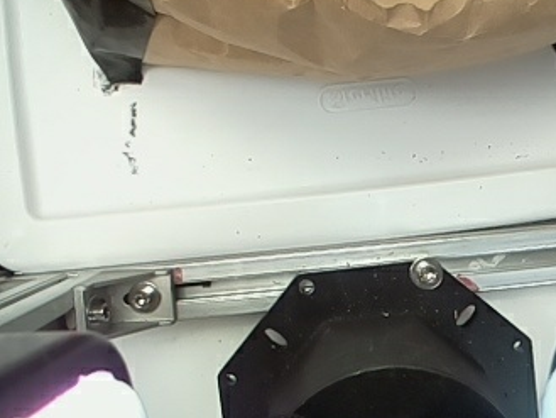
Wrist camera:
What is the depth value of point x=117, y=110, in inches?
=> approximately 12.2 inches
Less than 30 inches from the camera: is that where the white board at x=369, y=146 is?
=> yes
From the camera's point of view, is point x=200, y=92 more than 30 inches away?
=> no
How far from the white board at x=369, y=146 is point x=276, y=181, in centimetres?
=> approximately 5.3 centimetres
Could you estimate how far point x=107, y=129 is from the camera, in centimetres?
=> approximately 31.1 centimetres
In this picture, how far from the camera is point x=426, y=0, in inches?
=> approximately 10.9 inches
